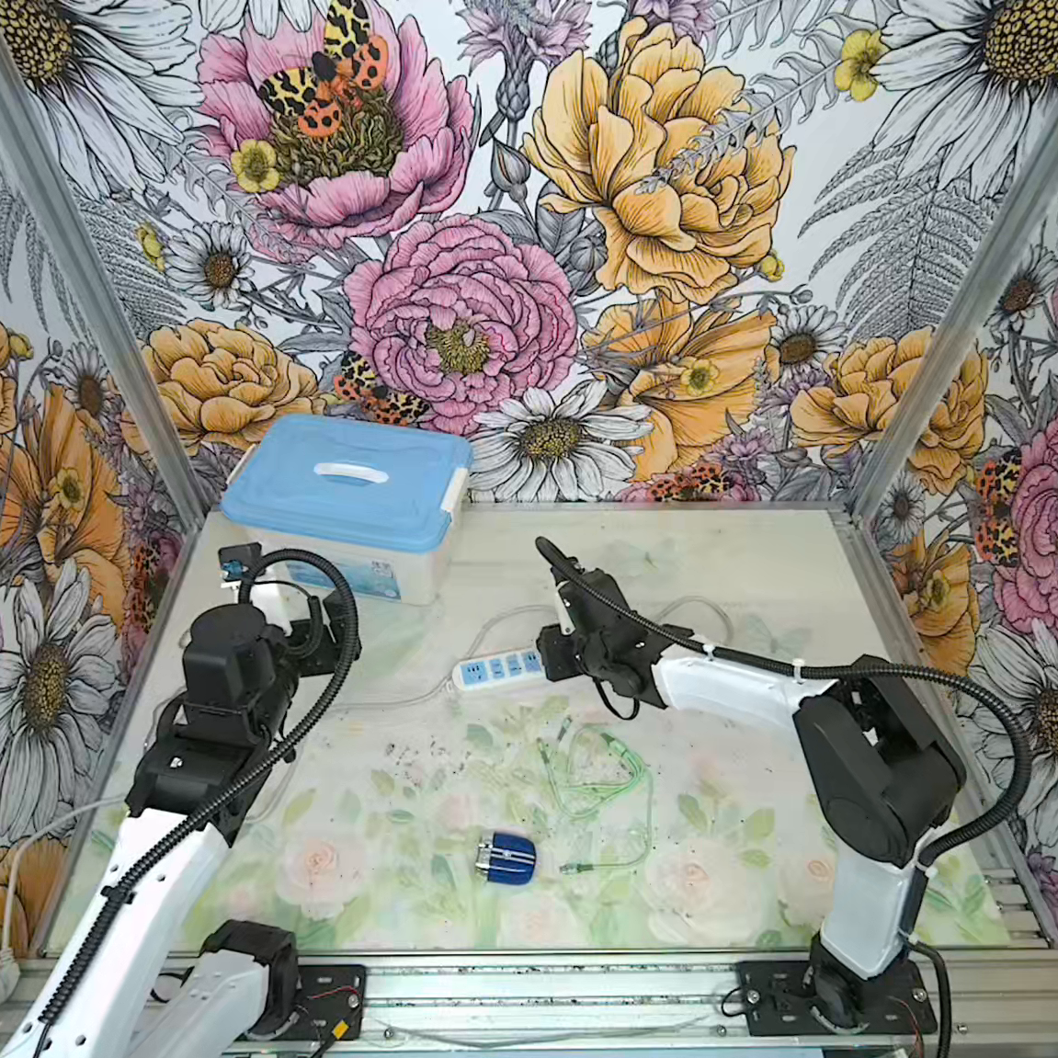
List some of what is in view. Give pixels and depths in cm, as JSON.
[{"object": "green charging cable", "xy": [649, 777], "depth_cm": 92.7}, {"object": "blue lid storage box", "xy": [373, 499], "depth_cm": 101.0}, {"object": "blue electric shaver", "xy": [509, 858], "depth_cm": 82.4}, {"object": "aluminium front rail", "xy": [417, 1001], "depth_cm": 76.9}]
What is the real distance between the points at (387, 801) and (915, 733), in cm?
62.2
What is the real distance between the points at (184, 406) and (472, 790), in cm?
75.2
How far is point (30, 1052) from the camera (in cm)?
40.0
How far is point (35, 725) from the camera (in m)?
0.846
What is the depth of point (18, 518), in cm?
81.8
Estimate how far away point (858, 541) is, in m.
1.243
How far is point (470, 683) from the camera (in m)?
0.989
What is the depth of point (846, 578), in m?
1.144
